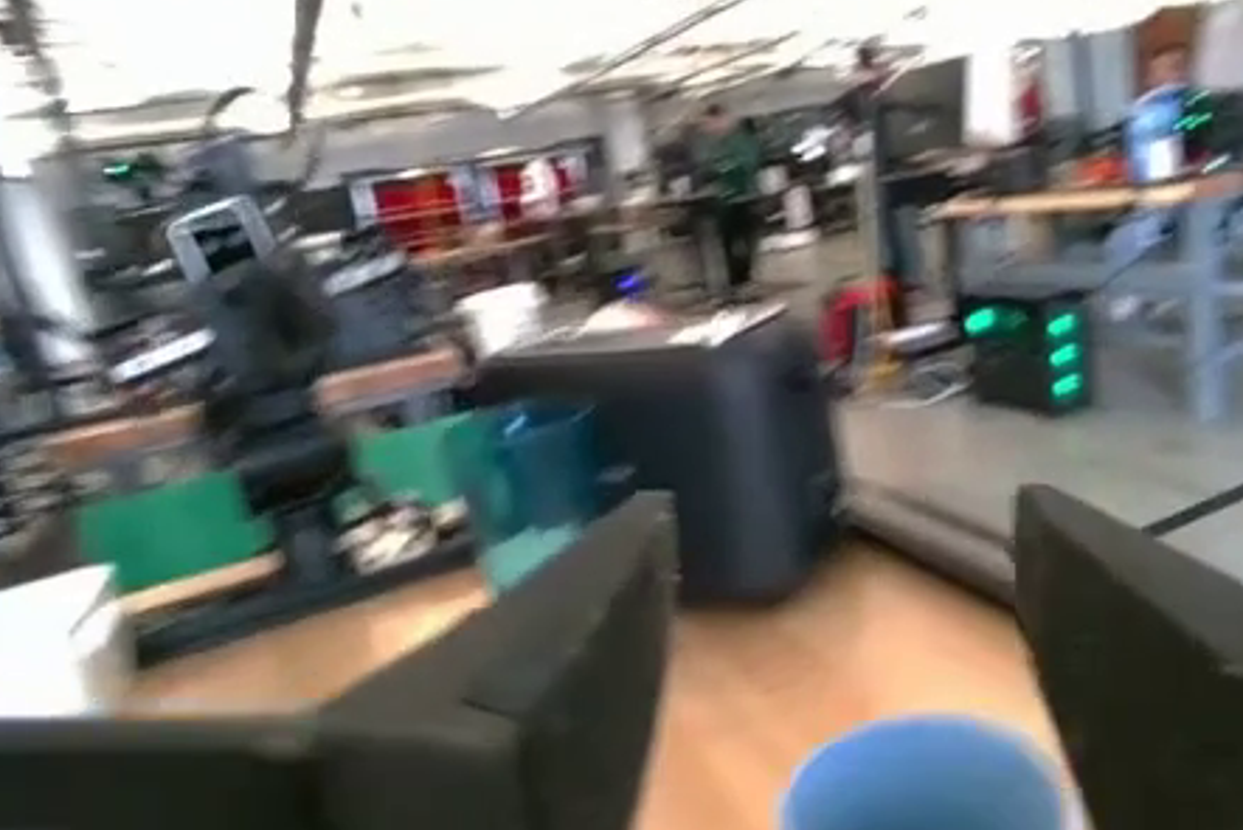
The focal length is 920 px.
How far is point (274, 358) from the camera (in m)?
0.547
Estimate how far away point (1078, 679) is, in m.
0.089
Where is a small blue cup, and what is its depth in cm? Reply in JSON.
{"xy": [929, 803], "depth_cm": 28.1}
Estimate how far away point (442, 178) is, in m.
5.132
